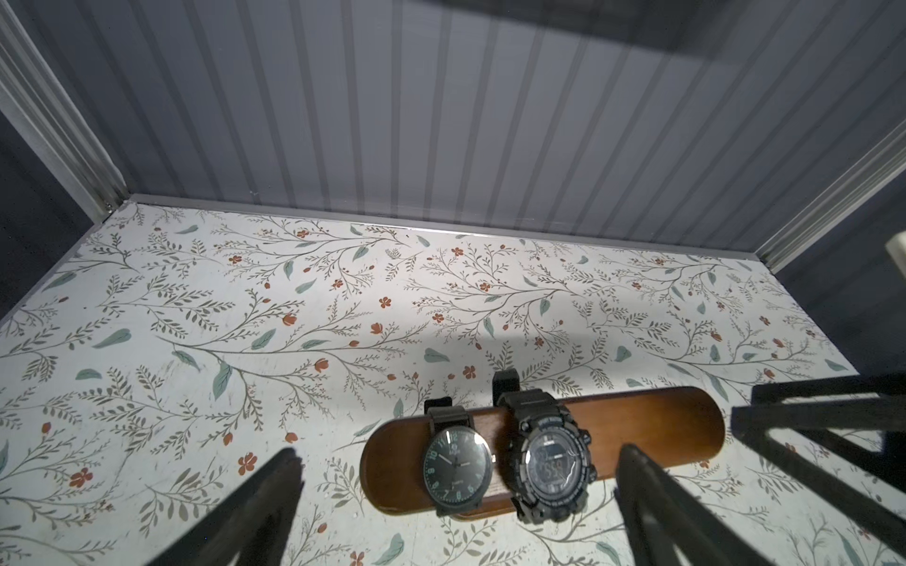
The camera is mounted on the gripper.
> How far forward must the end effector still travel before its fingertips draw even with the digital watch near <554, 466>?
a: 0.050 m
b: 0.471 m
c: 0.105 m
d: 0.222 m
a
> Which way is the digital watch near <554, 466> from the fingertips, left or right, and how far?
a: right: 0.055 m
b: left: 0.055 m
a
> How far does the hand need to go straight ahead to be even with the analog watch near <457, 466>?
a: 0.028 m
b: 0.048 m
b
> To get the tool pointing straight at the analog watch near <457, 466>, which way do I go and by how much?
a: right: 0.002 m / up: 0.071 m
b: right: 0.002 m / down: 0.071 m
b
